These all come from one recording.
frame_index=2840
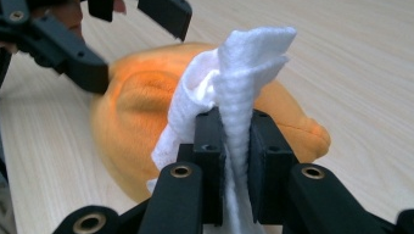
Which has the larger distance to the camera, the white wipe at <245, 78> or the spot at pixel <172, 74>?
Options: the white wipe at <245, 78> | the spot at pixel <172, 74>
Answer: the spot at pixel <172, 74>
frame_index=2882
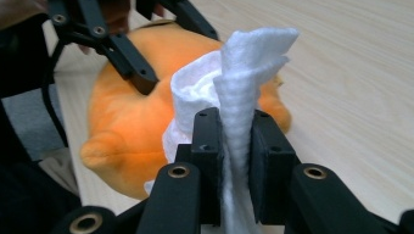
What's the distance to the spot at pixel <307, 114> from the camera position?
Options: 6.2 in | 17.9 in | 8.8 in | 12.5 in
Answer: 8.8 in
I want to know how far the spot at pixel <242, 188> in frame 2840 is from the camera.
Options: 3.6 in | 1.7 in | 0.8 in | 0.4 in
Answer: 3.6 in
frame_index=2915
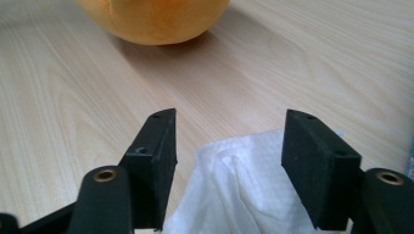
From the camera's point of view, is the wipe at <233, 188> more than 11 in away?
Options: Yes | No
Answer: No
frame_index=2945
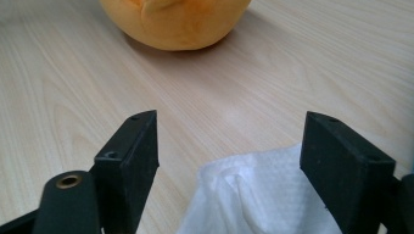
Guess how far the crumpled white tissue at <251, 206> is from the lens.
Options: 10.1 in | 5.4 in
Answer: 5.4 in
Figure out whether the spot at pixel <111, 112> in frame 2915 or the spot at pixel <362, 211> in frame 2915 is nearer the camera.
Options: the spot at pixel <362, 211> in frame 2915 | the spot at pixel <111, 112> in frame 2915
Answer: the spot at pixel <362, 211> in frame 2915
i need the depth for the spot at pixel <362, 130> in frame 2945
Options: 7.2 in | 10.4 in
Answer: 7.2 in
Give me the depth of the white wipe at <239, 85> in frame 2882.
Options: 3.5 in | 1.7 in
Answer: 3.5 in
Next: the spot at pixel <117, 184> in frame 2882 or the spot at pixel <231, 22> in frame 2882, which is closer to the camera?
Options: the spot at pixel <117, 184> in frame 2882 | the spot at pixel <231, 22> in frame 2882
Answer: the spot at pixel <117, 184> in frame 2882
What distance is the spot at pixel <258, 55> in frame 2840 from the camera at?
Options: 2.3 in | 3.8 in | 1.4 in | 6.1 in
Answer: 3.8 in
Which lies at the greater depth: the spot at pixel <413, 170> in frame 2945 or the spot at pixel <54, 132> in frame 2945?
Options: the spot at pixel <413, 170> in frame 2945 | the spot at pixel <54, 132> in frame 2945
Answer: the spot at pixel <54, 132> in frame 2945
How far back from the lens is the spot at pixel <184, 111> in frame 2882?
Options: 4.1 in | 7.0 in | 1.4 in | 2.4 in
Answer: 4.1 in
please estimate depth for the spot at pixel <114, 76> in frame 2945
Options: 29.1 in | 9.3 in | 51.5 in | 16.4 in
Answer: 9.3 in
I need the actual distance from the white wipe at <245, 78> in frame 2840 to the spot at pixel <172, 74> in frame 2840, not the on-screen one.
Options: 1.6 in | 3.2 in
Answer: 1.6 in
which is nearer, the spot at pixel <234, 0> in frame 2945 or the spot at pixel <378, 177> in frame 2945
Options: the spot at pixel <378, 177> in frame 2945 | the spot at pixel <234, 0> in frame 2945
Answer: the spot at pixel <378, 177> in frame 2945
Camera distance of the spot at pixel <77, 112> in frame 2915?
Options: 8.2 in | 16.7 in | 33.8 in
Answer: 8.2 in
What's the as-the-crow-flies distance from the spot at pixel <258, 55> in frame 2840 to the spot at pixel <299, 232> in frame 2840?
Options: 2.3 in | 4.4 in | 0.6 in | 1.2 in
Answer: 2.3 in
